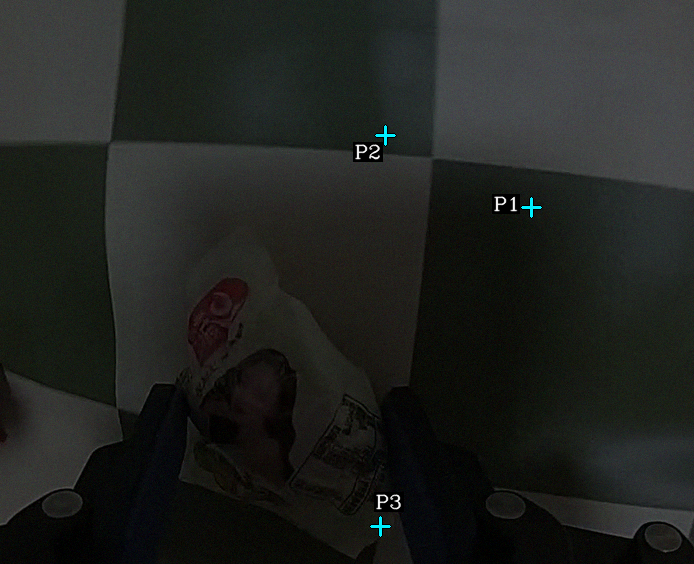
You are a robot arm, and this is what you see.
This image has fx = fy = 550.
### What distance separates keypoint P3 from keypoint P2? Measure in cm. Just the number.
8.1

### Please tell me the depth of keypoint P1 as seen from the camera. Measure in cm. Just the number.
10.2

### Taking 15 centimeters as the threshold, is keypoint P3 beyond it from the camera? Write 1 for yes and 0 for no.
0

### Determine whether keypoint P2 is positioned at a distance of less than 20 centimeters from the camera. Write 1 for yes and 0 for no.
1

